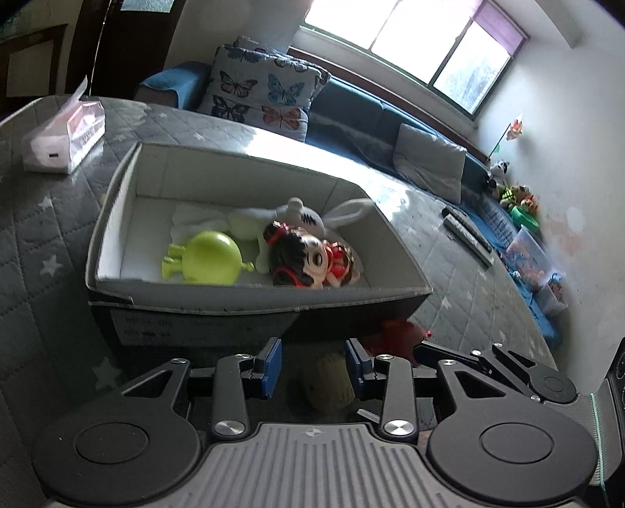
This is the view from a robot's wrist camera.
Question: delta depth point [260, 63] vs point [197, 360]?
Answer: 1.03 m behind.

Question: how far past point [121, 227] is point [254, 31], depth-wise
Answer: 1.10 m behind.

Question: Check whether point [83, 322] lies at a greater depth than point [361, 121].
Answer: No

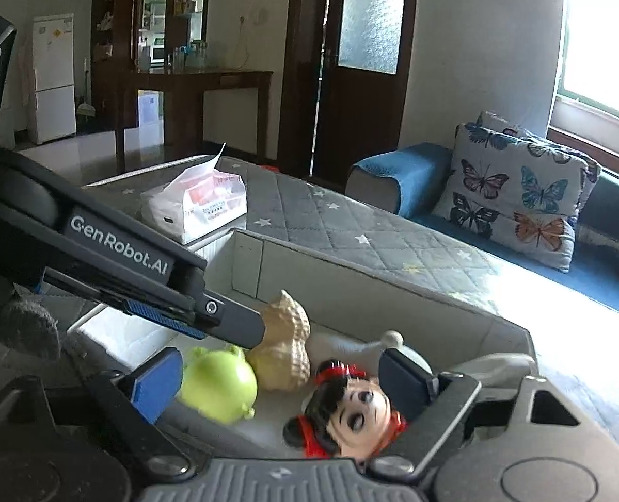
Question: delta depth point [255, 51] vs point [514, 56]?
Answer: 0.86 m behind.

Question: how far past point [11, 166] is point [226, 48], depth-wise
Answer: 2.40 m behind.

Question: Check whether point [239, 78] lies at a greater depth than point [112, 133].
Answer: No

